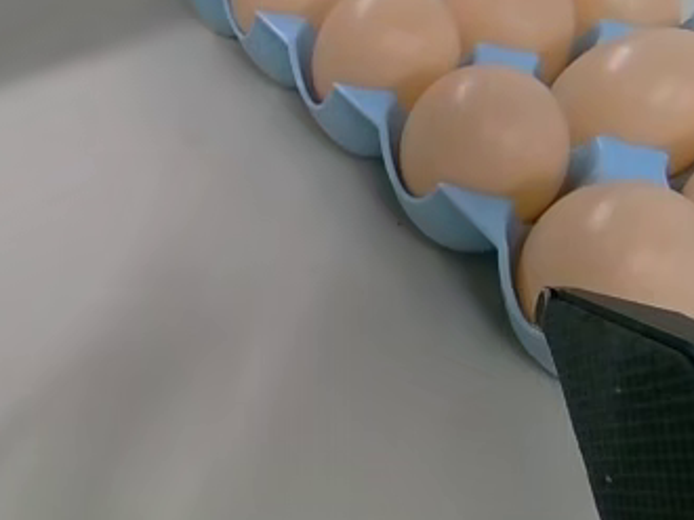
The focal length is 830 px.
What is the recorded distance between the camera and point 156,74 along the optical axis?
294 mm

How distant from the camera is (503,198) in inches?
8.35

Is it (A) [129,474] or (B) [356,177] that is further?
(B) [356,177]

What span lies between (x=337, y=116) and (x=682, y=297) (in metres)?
0.11

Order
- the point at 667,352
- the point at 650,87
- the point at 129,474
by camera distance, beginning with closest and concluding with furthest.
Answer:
the point at 667,352, the point at 129,474, the point at 650,87

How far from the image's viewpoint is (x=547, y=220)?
0.20m

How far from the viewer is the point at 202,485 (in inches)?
6.76

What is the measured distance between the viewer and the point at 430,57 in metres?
0.24

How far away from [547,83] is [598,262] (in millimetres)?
97

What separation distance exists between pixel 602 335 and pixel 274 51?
0.652 ft

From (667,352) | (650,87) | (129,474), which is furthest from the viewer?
(650,87)

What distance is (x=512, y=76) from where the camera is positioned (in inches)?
8.68

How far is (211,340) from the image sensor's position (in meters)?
0.20

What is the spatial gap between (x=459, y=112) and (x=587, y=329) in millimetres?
125

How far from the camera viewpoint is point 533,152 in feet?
0.70

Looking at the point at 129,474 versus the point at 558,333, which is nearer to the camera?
the point at 558,333

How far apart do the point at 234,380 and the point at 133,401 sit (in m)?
0.02

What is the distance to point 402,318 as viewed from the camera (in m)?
0.22

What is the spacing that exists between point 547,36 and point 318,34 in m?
0.07

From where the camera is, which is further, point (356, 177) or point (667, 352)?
point (356, 177)

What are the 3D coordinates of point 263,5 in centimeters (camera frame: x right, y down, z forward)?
(-2.7, -8.3, 26.8)

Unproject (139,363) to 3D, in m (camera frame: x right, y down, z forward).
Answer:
(-0.049, 0.025, 0.193)

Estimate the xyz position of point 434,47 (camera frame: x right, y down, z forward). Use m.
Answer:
(0.024, -0.062, 0.246)
